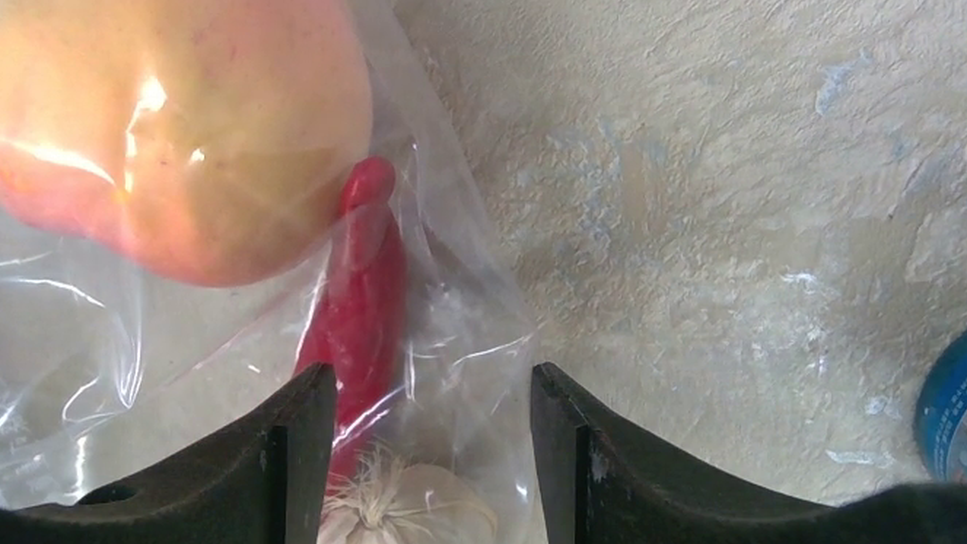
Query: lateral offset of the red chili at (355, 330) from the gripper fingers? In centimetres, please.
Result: Left 1.9 centimetres
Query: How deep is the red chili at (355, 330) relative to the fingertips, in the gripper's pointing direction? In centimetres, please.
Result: 1.4 centimetres
